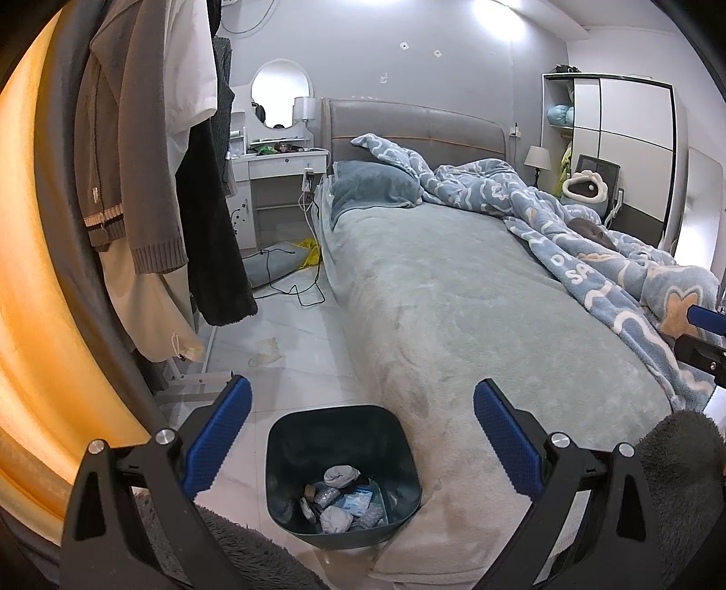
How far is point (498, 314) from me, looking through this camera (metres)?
Somewhere near 0.416 m.
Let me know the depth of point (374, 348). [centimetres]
52.4 cm from the camera.
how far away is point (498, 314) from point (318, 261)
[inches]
That's roughly 51.5 in.
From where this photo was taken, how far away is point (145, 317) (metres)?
0.463 m.
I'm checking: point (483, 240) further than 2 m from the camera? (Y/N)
N
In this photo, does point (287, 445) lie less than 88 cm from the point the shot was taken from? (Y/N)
Y
